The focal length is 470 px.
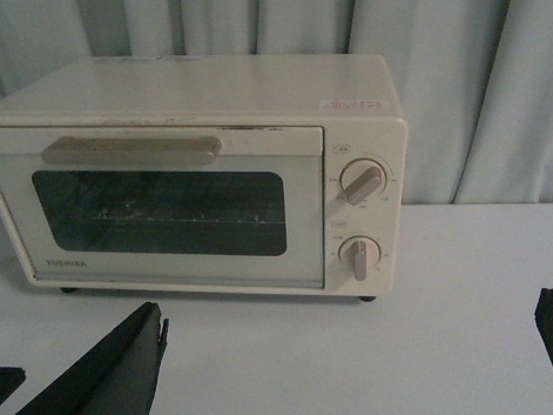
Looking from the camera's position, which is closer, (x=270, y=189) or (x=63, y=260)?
(x=270, y=189)

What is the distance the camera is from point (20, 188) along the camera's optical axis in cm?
41.6

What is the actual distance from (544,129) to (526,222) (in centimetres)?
11.6

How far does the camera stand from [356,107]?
0.362 m

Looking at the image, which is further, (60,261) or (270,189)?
(60,261)

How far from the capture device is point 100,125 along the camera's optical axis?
14.52 inches

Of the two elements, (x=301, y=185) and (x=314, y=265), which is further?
(x=314, y=265)

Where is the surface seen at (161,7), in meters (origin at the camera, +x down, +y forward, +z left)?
(-0.218, 0.511, 0.126)

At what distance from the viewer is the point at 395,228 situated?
15.28 inches

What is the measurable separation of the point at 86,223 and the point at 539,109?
50.7cm

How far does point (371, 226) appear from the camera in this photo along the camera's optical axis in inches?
15.29

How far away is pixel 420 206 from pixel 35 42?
50.5 cm

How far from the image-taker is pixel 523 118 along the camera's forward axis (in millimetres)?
537

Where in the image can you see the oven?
(187, 185)

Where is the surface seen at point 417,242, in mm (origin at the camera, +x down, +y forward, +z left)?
(42, 549, -167)

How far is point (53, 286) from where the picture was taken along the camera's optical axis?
0.472m

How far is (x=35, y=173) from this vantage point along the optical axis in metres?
0.404

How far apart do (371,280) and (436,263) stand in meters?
0.135
